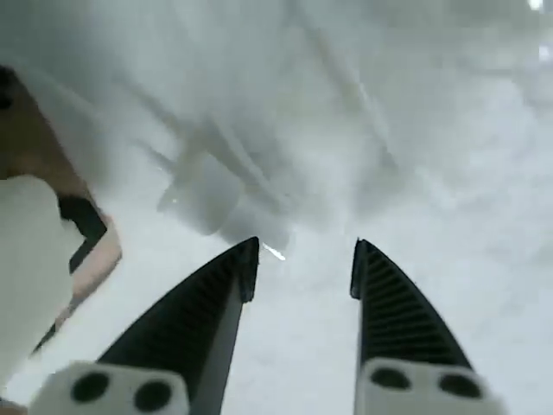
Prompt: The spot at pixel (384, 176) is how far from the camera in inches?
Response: The spot at pixel (384, 176) has a depth from the camera of 5.1 inches.

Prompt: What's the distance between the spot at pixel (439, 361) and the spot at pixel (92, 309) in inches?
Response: Taking depth into account, the spot at pixel (439, 361) and the spot at pixel (92, 309) are 5.5 inches apart.

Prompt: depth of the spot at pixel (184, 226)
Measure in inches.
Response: From the viewpoint of this photo, the spot at pixel (184, 226) is 5.7 inches away.

